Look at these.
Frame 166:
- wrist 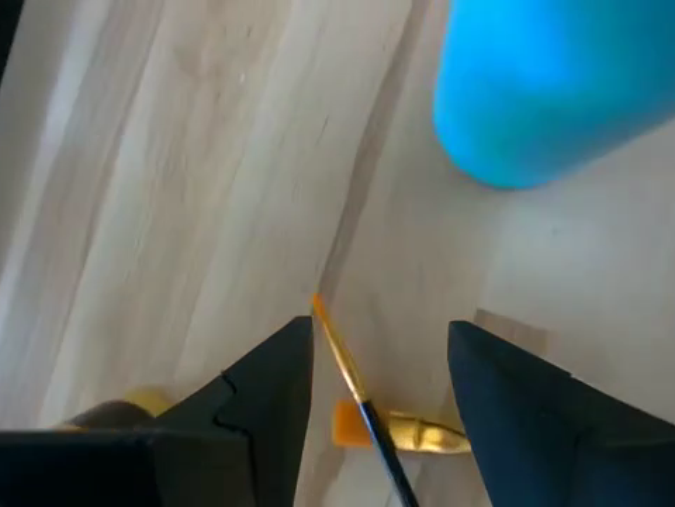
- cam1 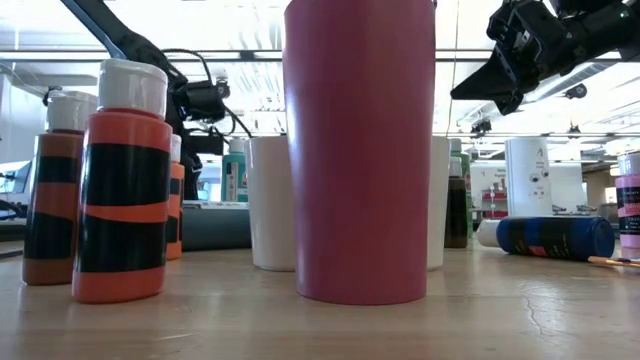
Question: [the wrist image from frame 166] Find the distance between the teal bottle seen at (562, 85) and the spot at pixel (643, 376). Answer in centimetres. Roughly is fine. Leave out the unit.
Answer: 11

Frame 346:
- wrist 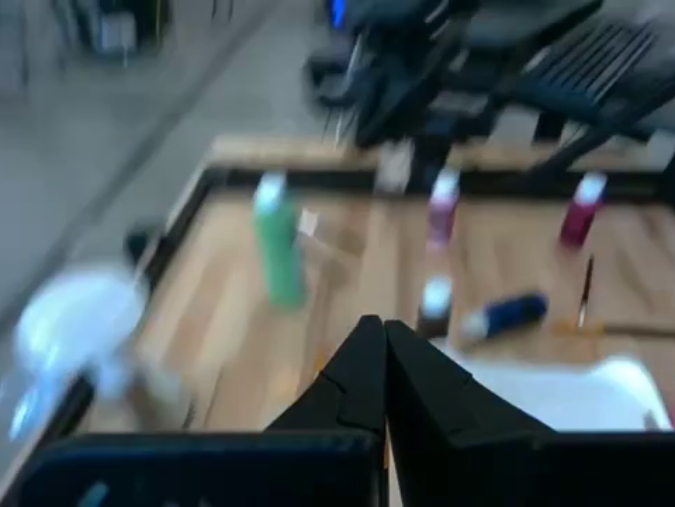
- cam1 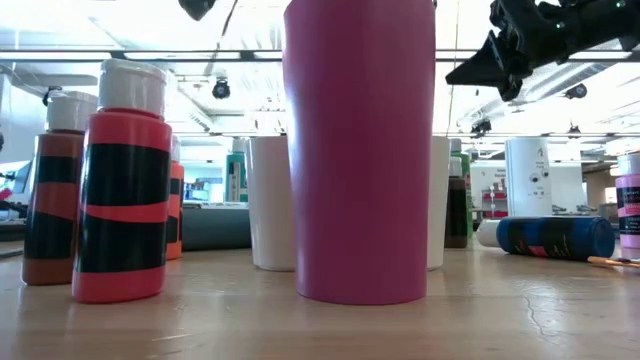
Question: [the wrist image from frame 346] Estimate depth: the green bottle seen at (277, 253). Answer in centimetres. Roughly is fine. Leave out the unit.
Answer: 51

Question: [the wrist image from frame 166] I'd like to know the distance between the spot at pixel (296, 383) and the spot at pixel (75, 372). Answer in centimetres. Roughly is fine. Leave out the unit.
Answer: 11

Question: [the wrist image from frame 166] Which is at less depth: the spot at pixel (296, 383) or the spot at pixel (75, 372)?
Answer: spot at pixel (296, 383)

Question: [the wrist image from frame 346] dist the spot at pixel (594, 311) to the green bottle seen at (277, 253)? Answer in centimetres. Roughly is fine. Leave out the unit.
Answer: 38

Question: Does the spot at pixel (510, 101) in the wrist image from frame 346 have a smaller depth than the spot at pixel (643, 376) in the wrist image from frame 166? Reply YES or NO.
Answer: NO

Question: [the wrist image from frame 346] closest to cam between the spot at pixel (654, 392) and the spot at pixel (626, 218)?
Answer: spot at pixel (654, 392)

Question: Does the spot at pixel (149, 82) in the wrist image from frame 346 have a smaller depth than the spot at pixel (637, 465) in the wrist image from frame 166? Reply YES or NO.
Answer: NO

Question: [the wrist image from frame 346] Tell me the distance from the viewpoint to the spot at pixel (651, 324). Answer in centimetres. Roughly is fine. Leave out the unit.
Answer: 51

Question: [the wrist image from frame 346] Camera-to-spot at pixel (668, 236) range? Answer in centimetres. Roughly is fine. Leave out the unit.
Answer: 62

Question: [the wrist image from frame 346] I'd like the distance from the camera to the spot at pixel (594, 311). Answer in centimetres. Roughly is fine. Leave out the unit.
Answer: 53

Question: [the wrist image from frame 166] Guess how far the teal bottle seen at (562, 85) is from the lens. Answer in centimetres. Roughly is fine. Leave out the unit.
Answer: 7

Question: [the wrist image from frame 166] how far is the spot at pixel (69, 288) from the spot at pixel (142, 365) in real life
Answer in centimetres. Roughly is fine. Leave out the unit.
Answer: 4

